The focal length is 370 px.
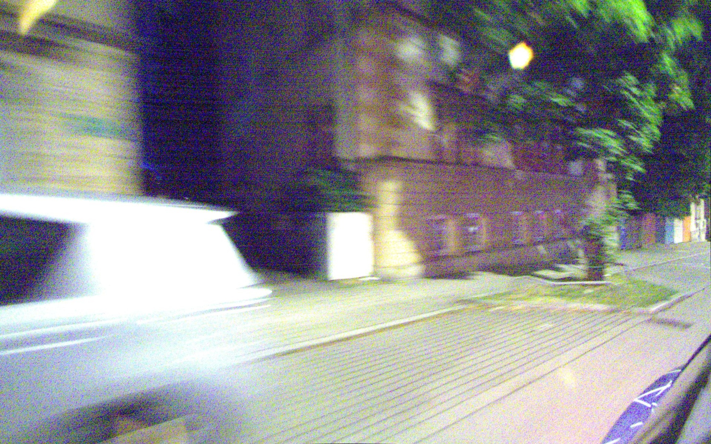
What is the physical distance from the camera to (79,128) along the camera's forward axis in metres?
4.69

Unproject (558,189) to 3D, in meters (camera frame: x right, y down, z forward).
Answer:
(7.51, -0.97, 13.28)

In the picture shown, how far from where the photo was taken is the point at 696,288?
8.31 m

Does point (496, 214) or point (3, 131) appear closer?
point (3, 131)

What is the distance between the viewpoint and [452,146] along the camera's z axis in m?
9.39

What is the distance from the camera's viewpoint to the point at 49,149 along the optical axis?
450cm

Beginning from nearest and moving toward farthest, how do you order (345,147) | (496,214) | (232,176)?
1. (345,147)
2. (496,214)
3. (232,176)

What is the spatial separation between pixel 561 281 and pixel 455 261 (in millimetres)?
2423

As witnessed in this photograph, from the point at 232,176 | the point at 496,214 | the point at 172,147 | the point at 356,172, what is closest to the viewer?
the point at 356,172

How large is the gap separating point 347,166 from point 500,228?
5106mm

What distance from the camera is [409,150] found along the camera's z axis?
8461 mm

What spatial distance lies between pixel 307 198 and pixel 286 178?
3.01m

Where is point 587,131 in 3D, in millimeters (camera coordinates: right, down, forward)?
(4539, -1601, 7056)

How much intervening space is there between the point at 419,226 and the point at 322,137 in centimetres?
359

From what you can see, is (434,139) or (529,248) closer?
(434,139)

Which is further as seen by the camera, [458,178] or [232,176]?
[232,176]

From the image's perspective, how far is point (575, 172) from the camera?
549 inches

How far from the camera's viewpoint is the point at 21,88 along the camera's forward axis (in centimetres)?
433

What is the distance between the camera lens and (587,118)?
751 cm

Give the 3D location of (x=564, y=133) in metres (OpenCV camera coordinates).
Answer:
(4.34, -1.65, 7.48)

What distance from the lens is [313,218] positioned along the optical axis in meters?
8.42

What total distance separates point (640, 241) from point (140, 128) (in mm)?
30444

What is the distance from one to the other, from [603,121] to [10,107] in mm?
9621
